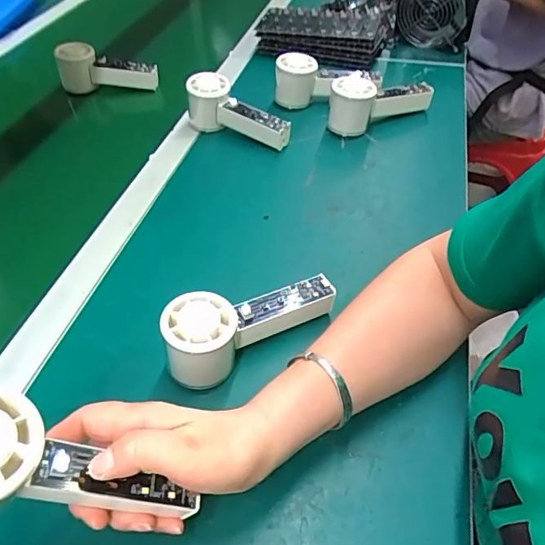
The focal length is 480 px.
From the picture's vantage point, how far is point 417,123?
67.0cm

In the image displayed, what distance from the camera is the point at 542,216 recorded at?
0.281m

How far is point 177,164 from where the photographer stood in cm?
60.9

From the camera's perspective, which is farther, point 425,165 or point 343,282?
point 425,165

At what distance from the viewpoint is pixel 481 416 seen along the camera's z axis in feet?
0.832

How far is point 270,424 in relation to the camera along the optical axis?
0.295m

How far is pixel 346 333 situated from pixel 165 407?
0.138 meters

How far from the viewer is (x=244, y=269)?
0.480 m

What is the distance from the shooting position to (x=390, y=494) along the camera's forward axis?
336 millimetres

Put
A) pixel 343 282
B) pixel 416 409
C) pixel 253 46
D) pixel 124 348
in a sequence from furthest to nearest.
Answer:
pixel 253 46 → pixel 343 282 → pixel 124 348 → pixel 416 409

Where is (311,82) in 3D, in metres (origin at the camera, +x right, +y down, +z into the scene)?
(0.055, -0.270, 0.676)

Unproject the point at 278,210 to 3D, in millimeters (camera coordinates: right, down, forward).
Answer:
(7, -71, 542)

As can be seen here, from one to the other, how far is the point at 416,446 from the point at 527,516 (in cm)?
14.6

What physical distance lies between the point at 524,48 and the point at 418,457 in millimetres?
995

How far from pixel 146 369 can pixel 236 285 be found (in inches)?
4.53

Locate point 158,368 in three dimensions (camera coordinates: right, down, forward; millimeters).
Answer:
(-97, 81, 404)

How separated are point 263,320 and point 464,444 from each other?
175mm

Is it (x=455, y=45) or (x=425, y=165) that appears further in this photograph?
(x=455, y=45)

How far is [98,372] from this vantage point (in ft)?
1.320

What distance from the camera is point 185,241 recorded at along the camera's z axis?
50.4cm

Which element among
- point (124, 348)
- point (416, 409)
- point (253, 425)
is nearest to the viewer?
point (253, 425)

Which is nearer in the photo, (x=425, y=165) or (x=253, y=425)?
(x=253, y=425)

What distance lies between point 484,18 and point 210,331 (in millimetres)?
1085
